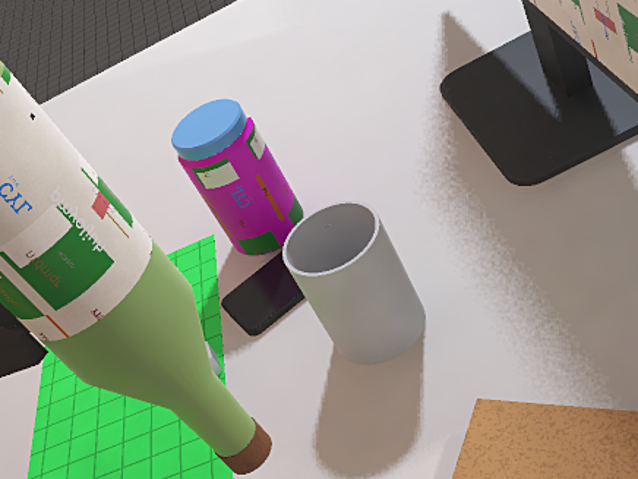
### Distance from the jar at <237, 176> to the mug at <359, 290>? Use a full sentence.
Measured point to point, the mug at <359, 290> and the jar at <237, 176> are 20.6 centimeters apart.

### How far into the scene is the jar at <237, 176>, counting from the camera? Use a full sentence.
The distance between the lens and the jar at <237, 176> is 84.8 centimeters.

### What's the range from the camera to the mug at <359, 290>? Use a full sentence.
Measured from the camera, the mug at <359, 290> is 70.0 centimeters away.

